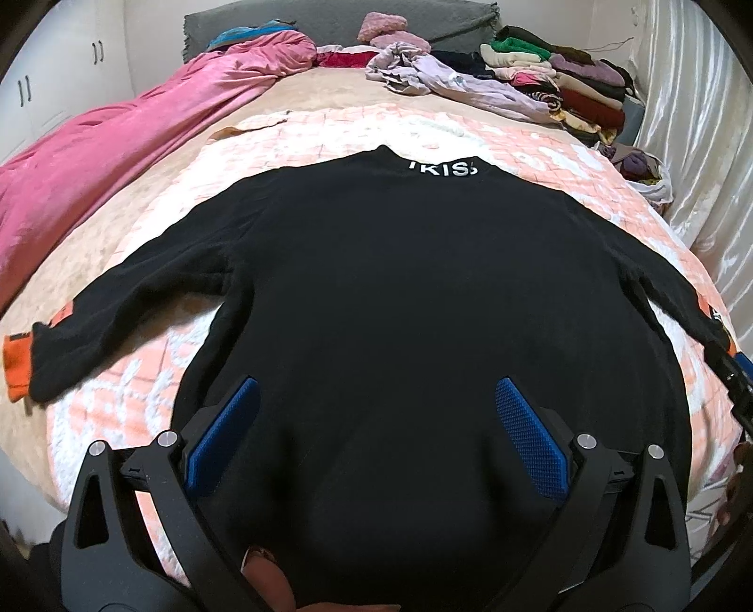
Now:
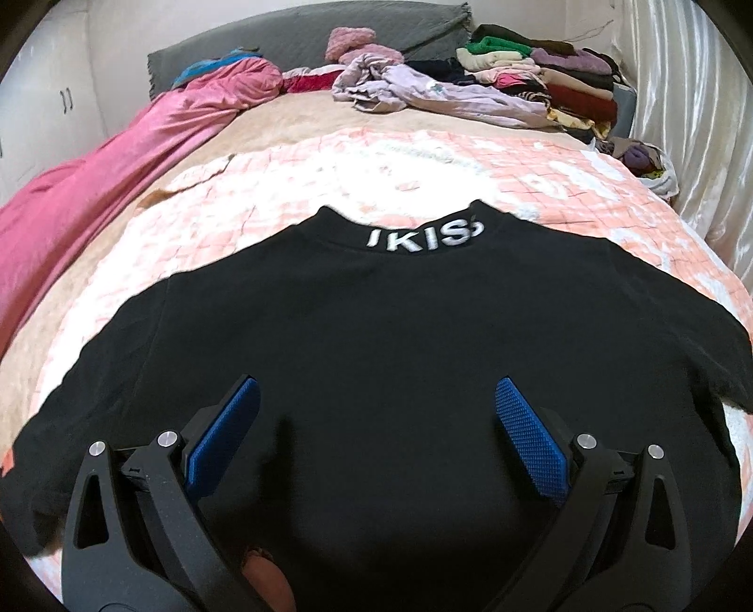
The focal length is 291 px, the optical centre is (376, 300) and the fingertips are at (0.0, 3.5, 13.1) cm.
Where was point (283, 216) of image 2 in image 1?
[347, 151]
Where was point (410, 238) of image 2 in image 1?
[432, 168]
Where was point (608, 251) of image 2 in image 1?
[563, 199]
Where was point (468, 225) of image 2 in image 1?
[468, 166]
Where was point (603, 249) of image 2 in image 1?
[560, 197]
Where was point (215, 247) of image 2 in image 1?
[303, 161]
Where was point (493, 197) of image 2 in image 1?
[488, 159]
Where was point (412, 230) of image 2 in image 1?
[435, 165]
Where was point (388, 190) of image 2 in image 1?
[418, 147]
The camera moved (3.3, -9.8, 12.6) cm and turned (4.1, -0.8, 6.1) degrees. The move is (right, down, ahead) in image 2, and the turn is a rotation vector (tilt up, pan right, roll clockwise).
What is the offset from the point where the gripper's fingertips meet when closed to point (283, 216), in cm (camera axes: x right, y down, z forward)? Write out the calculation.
Same point in image 1: (347, 151)
Lens distortion: noticeable, but triangulation still works here
Without the rotation = (347, 151) rotated by (-4.1, 0.8, -6.1) degrees = (338, 180)
Disparity in x = 338 - 283 = 55 px
Pixels from centre = 338 - 376 = -38 px
Depth = (focal length · move right - pixels from centre · move ahead) / disparity = (291 · 3.3 - (-38) · 12.6) / 55 = (960.3 - (-478.8)) / 55 = 1439.1 / 55 = 26.2 cm
Right of the camera ≈ -9.0 cm
Down from the camera ≈ -8.1 cm
From the fingertips = (right, down, depth) - fingertips = (-9.0, -8.1, 26.2) - (0.0, 3.5, 13.1) = (-9.0, -11.6, 13.1) cm
Would the fingertips close on that exact spot? no
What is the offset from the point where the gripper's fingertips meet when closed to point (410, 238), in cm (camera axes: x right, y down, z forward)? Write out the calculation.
Same point in image 1: (432, 168)
Lens distortion: too large to triangulate
Estimated depth ≈ 20.2 cm
Right of the camera = (x - centre x) · depth / focal length = (410 - 376) · 20.2 / 291 = 2.4 cm
Down from the camera = (y - centre y) · depth / focal length = (238 - 300) · 20.2 / 291 = -4.3 cm
From the fingertips = (right, down, depth) - fingertips = (2.4, -4.3, 20.2) - (0.0, 3.5, 13.1) = (2.4, -7.8, 7.1) cm
Would the fingertips close on that exact spot? no
